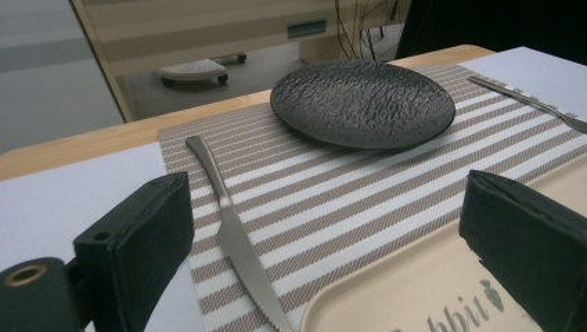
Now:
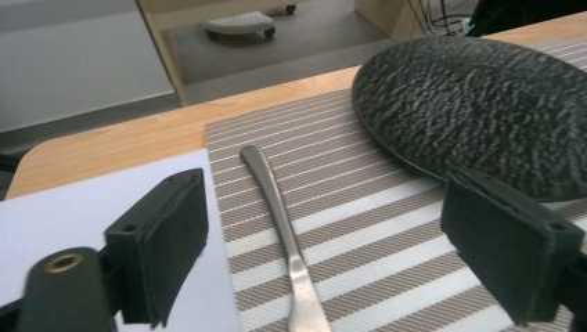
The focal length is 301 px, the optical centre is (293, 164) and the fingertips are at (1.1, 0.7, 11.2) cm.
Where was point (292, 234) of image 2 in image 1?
[223, 186]
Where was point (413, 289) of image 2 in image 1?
[308, 210]
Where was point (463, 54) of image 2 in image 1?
[355, 71]
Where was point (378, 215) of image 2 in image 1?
[287, 171]
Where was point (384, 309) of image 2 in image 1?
[286, 222]
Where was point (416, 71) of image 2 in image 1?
[320, 82]
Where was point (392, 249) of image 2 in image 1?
[295, 189]
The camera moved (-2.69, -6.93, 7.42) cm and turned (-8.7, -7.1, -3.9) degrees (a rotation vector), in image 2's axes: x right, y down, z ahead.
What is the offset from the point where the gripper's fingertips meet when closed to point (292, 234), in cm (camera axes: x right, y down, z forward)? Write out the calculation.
Same point in image 1: (223, 186)
Lens distortion: small
With the camera's turn undone = (223, 186) rotated by (8.7, 7.1, 3.9) degrees = (262, 137)
Parallax in y = 137 - 234 = -97 px
Pixels from centre = 137 - 164 = -27 px
Depth = (focal length * move down - pixels from centre * move ahead) / parallax = (301 * (-6.93) - (-27) * 7.42) / (-97) = (-2085.93 - (-200.34)) / (-97) = -1885.59 / (-97) = 19.4 cm
Right of the camera = (x - centre x) * depth / focal length = (292 - 293) * 19.4 / 301 = -0.1 cm
Down from the camera = (y - centre y) * depth / focal length = (234 - 164) * 19.4 / 301 = 4.5 cm
Offset = (right, down, depth) - fingertips = (-0.1, 4.5, 19.4) - (1.1, 0.7, 11.2) = (-1.2, 3.8, 8.2) cm
Between the fingers? no
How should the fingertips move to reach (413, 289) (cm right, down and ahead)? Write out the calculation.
Same point in image 1: (308, 210)
Lens distortion: small
With the camera's turn undone = (308, 210) rotated by (8.7, 7.1, 3.9) degrees = (344, 166)
Parallax in y = 166 - 289 = -123 px
Pixels from centre = 166 - 164 = 2 px
Depth = (focal length * move down - pixels from centre * move ahead) / parallax = (301 * (-6.93) - 2 * 7.42) / (-123) = (-2085.93 - 14.84) / (-123) = -2100.77 / (-123) = 17.1 cm
Right of the camera = (x - centre x) * depth / focal length = (413 - 293) * 17.1 / 301 = 6.8 cm
Down from the camera = (y - centre y) * depth / focal length = (289 - 164) * 17.1 / 301 = 7.1 cm
Offset = (right, down, depth) - fingertips = (6.8, 7.1, 17.1) - (1.1, 0.7, 11.2) = (5.7, 6.4, 5.9) cm
Between the fingers? no
